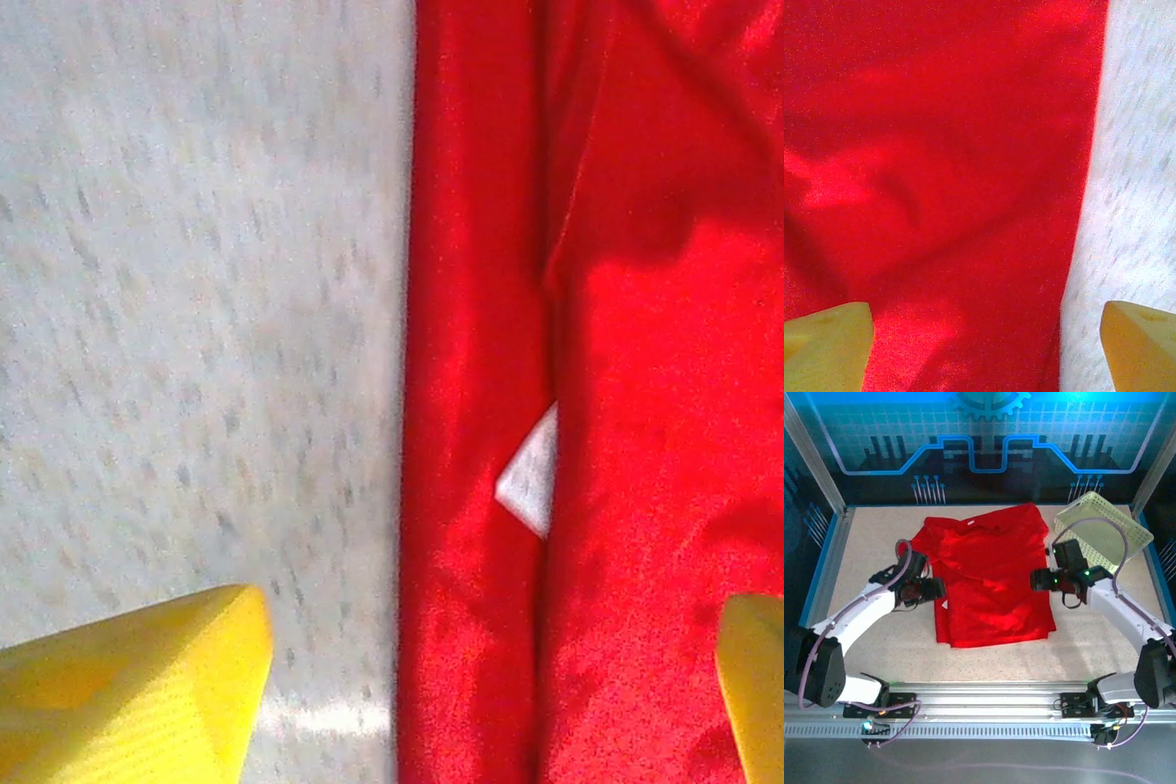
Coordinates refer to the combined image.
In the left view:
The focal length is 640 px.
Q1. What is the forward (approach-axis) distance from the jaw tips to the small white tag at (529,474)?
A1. About 9.0 centimetres

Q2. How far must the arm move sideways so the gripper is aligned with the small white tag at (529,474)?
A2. Right by 1.1 centimetres

